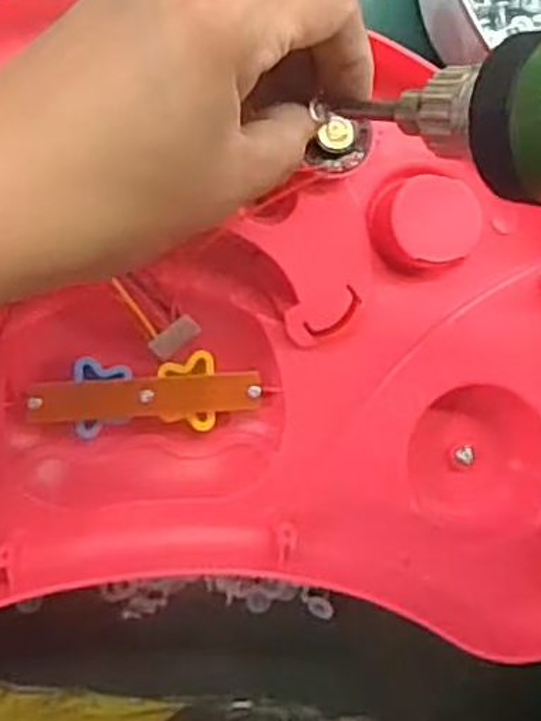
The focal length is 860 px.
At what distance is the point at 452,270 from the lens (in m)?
0.32

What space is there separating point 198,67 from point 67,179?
0.04m

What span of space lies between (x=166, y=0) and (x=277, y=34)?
1.21 inches

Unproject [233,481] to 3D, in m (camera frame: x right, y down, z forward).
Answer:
(-0.013, 0.039, 0.315)

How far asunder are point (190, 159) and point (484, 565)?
20.0 cm

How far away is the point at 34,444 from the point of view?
30.5 cm

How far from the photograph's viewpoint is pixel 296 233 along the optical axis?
1.010 feet

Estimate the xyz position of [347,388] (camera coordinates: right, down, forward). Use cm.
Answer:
(2.7, 0.8, 31.5)

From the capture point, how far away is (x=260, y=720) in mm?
356

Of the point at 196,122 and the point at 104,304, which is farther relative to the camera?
the point at 104,304

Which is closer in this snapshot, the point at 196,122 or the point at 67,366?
the point at 196,122

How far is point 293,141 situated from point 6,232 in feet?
0.30

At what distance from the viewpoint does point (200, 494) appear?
31.4 centimetres

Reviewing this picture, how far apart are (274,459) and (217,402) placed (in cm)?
2.8

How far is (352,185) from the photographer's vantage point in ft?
1.02

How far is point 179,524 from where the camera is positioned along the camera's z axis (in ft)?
1.02

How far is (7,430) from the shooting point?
0.985ft

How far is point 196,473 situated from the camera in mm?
316

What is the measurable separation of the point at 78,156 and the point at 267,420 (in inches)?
6.11

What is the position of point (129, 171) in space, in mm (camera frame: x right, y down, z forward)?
(-32, -43, 191)
